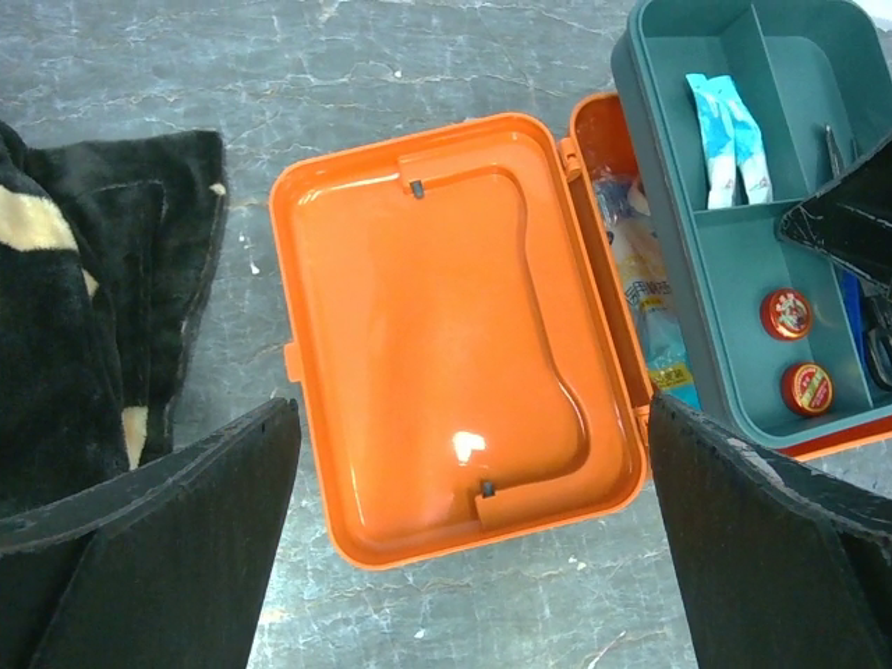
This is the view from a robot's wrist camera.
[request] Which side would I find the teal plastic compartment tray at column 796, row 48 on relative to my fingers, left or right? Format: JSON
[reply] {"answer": "right"}
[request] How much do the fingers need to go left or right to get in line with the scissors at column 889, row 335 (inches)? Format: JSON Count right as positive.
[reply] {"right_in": 8.0}
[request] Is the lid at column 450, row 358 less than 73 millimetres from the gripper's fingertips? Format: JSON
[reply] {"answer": false}
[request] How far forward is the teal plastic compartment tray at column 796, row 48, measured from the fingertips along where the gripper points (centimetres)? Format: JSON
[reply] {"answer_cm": 25.6}
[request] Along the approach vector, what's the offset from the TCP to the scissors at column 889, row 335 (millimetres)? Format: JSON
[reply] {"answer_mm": 105}
